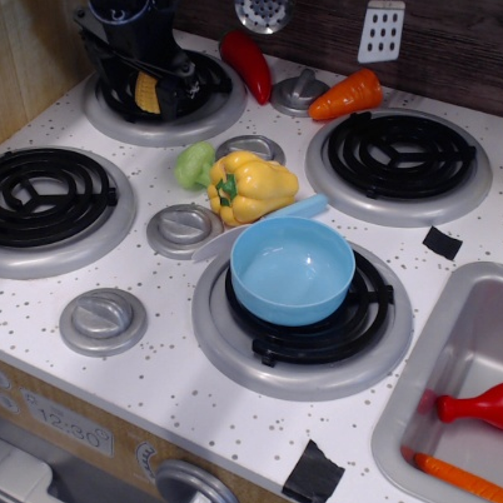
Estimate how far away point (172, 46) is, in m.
0.537
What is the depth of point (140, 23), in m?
0.508
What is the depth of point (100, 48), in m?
0.561
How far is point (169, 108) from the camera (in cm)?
56.8
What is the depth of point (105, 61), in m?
0.573
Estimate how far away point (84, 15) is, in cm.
55.0
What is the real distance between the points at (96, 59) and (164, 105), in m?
0.060
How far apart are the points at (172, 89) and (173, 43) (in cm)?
3.2
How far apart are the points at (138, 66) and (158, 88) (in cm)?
2.7
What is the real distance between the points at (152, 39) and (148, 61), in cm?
1.6
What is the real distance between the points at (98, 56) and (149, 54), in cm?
4.8
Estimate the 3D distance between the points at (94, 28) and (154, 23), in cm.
5.0
